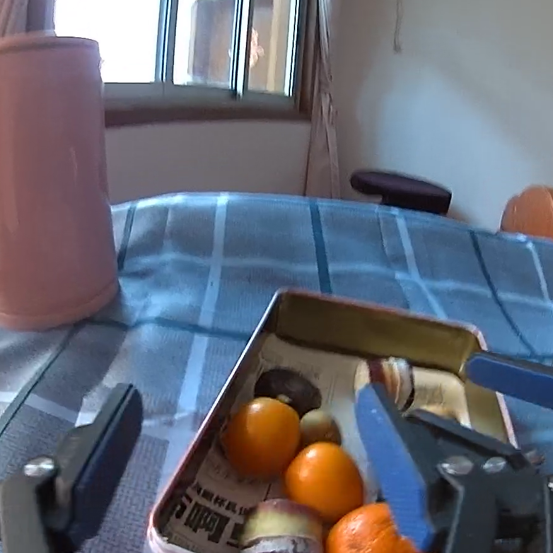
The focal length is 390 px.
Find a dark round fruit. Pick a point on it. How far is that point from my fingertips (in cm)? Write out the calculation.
Where the fingertips would meet: pixel (246, 390), depth ≈ 13.1 cm
Dark round fruit: pixel (287, 388), depth ≈ 20.5 cm
Ahead = object depth - fingertip depth = 20.5 - 13.1 = 7.4 cm
Right of the fingertips ≈ 2.2 cm
Down from the fingertips ≈ 1.9 cm
Total distance = √(ahead² + right² + down²) = √(7.4² + 2.2² + 1.9²) = 8.0 cm
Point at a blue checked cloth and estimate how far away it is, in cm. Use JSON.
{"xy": [322, 249], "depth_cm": 38.6}
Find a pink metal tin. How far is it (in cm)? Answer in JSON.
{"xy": [190, 466], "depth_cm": 14.6}
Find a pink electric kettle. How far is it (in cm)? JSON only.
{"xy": [19, 180], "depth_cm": 23.5}
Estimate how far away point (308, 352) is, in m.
0.275
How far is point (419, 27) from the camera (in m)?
1.862
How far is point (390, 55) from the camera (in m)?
2.045
